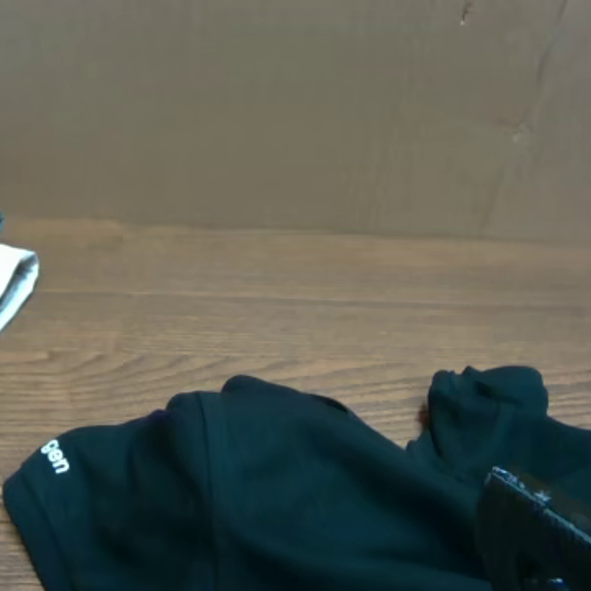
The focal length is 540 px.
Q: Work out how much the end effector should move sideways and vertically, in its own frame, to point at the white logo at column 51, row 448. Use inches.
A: left 3.7 in and down 4.8 in
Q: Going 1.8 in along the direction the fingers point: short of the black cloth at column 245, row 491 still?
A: yes
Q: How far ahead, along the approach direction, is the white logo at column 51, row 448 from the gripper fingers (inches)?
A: 5.7 in
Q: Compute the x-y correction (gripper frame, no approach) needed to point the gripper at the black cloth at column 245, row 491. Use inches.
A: right 0.3 in and down 3.6 in
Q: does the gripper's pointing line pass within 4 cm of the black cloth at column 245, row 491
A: no
